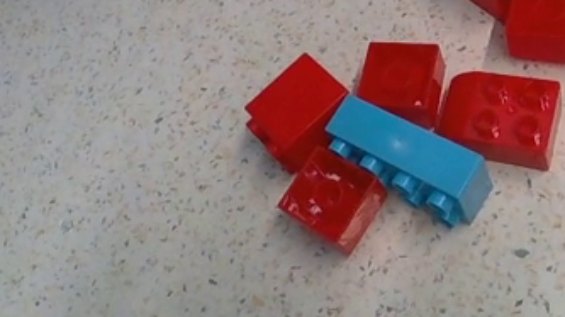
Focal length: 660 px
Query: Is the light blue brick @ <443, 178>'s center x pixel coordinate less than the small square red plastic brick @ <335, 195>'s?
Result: no
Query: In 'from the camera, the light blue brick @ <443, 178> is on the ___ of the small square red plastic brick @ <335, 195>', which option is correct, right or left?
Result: right
